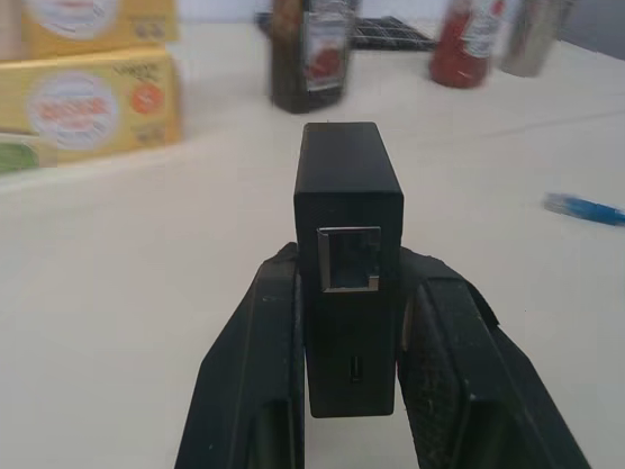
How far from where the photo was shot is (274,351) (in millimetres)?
64

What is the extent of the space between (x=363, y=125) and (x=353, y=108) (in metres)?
0.296

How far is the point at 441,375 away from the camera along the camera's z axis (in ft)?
0.213

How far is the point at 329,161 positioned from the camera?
0.293ft

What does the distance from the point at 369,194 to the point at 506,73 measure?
0.532 metres

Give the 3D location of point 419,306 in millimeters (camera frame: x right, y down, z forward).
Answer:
(18, 12, 74)

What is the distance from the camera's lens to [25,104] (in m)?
0.246

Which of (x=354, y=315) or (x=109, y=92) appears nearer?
(x=354, y=315)

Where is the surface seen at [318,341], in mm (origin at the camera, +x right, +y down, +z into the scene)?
(1, 21, 86)

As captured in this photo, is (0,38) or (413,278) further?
(0,38)

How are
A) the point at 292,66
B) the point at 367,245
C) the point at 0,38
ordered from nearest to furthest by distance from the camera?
the point at 367,245, the point at 0,38, the point at 292,66

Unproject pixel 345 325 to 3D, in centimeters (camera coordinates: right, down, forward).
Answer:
(0.6, 1.7, 8.4)

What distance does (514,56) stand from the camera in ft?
1.675

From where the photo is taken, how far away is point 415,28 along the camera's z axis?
0.625 m

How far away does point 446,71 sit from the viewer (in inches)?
17.91

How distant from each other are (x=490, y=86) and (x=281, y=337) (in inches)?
19.51

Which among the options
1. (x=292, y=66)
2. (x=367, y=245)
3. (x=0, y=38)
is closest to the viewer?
(x=367, y=245)

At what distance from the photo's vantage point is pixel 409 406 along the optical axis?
0.079m

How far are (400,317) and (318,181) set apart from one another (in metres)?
0.030

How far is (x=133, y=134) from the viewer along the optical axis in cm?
29.0

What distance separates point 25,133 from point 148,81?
3.07 inches

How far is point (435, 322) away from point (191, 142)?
0.289 m

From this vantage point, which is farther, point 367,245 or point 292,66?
point 292,66
